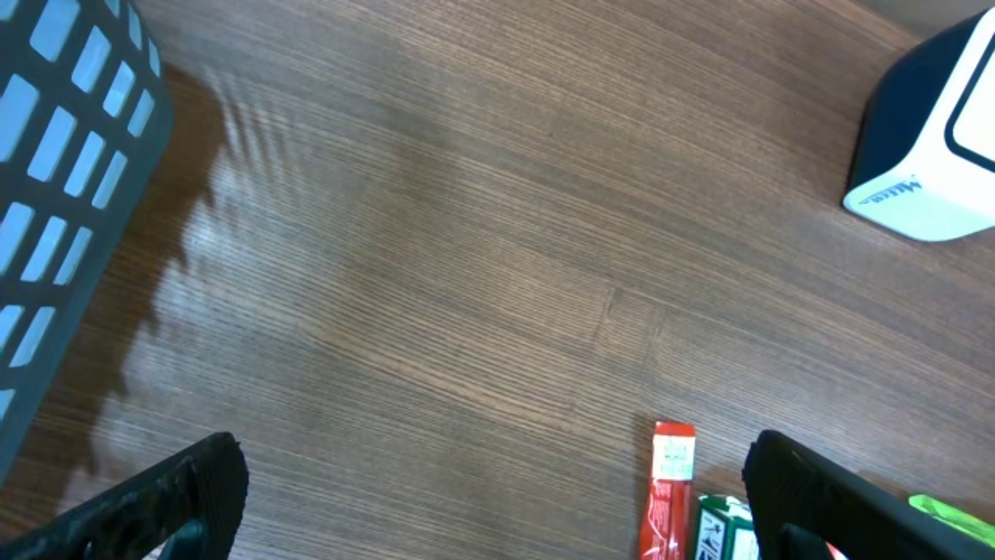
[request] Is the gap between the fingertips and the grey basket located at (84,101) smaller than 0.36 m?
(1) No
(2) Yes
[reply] 2
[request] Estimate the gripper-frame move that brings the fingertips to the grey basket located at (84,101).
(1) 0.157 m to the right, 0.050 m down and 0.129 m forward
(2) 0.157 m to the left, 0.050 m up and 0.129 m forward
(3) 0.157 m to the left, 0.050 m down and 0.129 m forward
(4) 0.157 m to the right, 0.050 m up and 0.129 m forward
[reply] 2
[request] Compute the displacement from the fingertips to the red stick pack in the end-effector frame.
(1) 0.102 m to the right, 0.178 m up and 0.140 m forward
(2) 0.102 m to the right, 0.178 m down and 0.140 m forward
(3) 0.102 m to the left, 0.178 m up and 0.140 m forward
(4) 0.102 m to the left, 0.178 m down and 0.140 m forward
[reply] 2
